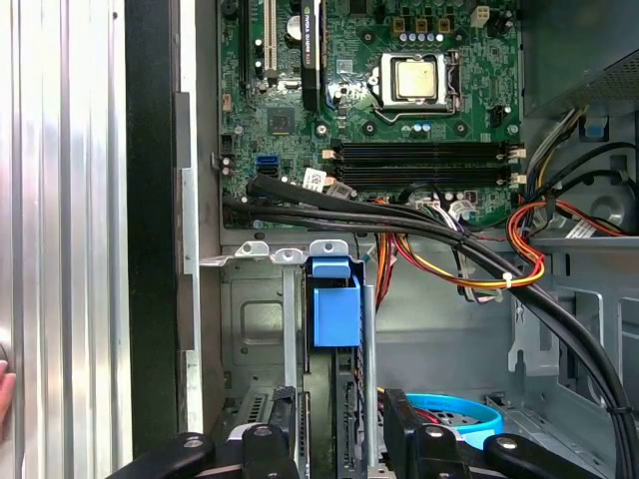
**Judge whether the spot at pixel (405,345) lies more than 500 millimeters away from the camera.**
no

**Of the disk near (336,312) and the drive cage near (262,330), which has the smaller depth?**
the disk

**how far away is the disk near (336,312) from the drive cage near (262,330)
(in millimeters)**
167 millimeters

